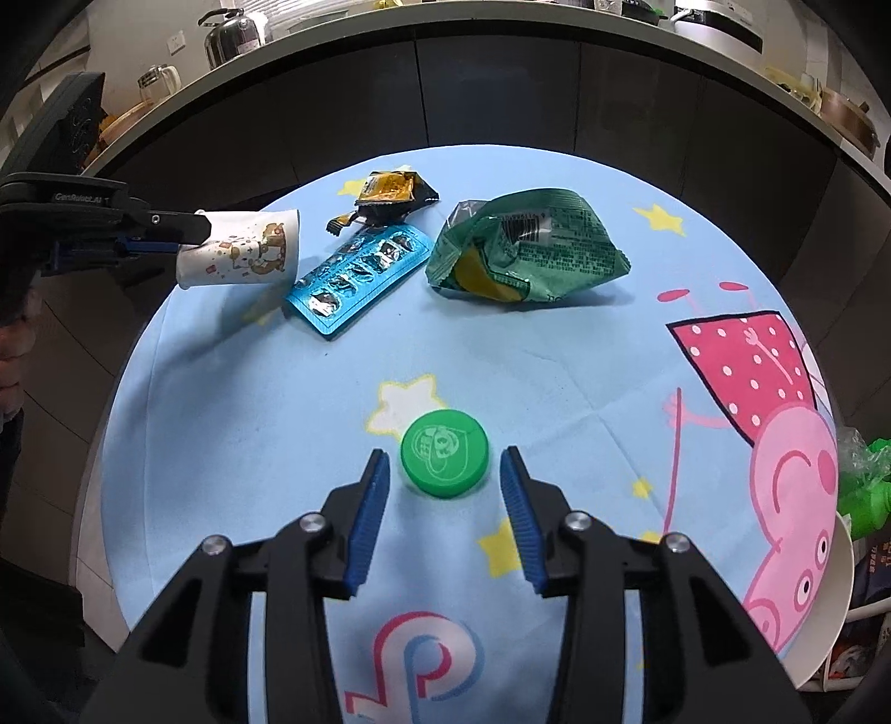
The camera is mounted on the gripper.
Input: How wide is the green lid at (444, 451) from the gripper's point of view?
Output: Around 1.4 inches
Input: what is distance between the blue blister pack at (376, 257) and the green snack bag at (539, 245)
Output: Around 4.0 inches
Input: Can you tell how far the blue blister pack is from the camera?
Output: Around 8.3 inches
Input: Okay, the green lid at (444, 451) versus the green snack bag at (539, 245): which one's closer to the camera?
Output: The green lid
